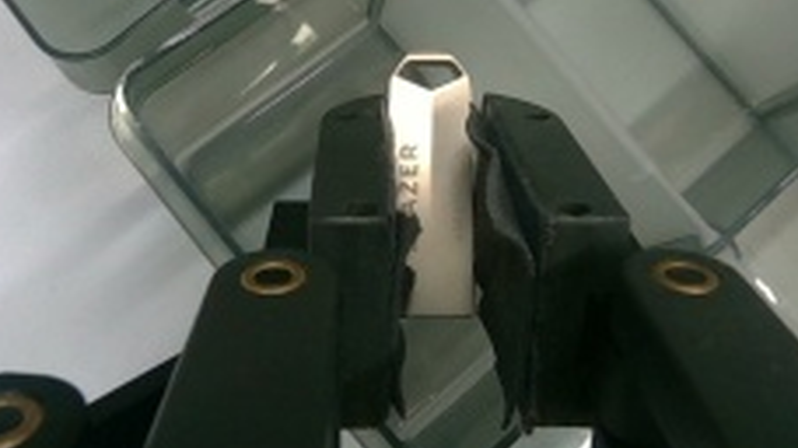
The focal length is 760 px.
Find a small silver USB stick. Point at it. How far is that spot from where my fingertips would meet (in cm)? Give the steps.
Where the fingertips would meet: pixel (415, 159), depth ≈ 10.8 cm
Small silver USB stick: pixel (425, 183), depth ≈ 9.5 cm
Ahead = object depth - fingertip depth = 9.5 - 10.8 = -1.3 cm
Right of the fingertips ≈ 0.1 cm
Down from the fingertips ≈ 0.3 cm
Straight-line distance = √(ahead² + right² + down²) = √((-1.3)² + 0.1² + 0.3²) = 1.3 cm
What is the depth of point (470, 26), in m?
0.11
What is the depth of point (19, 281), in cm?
12.5
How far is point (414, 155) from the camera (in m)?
0.10
